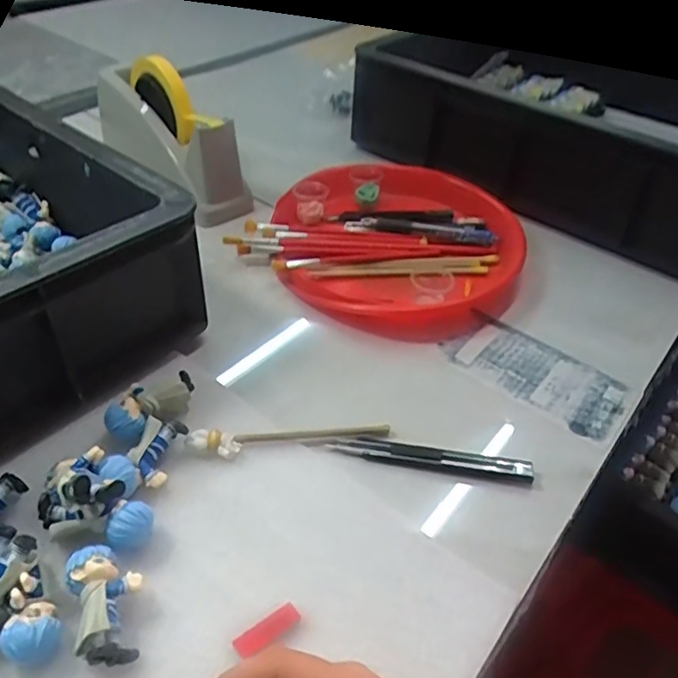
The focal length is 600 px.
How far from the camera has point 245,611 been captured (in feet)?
1.086

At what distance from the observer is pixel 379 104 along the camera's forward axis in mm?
745

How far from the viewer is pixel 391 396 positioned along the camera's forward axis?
0.491 m

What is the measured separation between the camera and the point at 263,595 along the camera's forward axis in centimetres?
33.7

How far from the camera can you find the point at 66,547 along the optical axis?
1.163 ft

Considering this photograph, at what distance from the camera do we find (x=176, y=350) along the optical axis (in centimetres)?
48.2

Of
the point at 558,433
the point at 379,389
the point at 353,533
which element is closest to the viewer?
the point at 353,533

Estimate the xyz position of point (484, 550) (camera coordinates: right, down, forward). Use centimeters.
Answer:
(9.1, 13.1, 37.2)

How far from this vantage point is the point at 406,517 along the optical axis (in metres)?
0.387

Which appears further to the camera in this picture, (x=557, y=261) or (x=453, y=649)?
(x=557, y=261)

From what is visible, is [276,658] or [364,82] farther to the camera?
[364,82]

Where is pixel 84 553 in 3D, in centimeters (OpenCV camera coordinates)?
(-13.8, 11.7, 32.5)

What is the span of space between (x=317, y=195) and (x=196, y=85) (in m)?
0.601

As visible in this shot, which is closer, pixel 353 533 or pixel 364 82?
pixel 353 533

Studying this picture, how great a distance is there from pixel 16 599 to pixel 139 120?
0.505 metres

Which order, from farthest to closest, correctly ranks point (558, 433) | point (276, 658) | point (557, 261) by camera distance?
point (557, 261) → point (558, 433) → point (276, 658)

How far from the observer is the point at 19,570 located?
0.306m

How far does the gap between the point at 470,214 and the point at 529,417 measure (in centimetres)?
26.3

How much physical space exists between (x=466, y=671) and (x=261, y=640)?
0.358 ft

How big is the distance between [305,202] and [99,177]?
0.220 m

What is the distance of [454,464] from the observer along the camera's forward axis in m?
0.413

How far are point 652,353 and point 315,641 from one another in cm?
38.3

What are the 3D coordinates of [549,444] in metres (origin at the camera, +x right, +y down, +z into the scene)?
(0.155, 0.078, 0.440)
